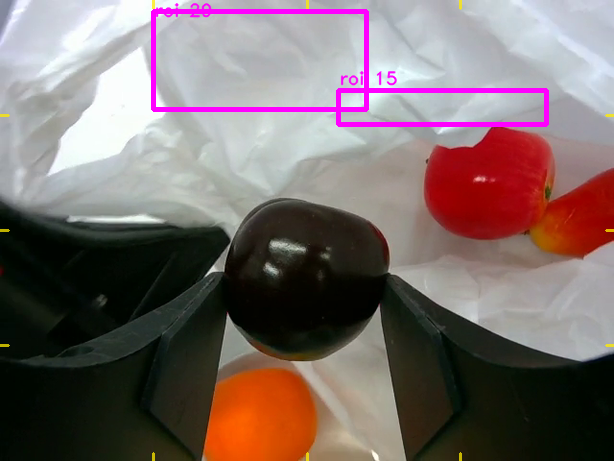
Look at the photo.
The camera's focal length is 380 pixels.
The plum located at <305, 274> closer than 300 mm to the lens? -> Yes
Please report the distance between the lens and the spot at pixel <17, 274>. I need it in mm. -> 136 mm
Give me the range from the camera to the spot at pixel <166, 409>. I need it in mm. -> 85 mm
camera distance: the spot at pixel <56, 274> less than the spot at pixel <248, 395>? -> Yes
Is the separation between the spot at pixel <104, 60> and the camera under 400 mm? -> Yes
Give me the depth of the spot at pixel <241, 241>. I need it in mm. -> 137 mm
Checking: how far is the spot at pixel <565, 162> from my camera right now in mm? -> 283 mm
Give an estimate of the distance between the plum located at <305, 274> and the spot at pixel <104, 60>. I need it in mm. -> 180 mm
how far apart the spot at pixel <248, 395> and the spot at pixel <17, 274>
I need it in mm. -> 141 mm
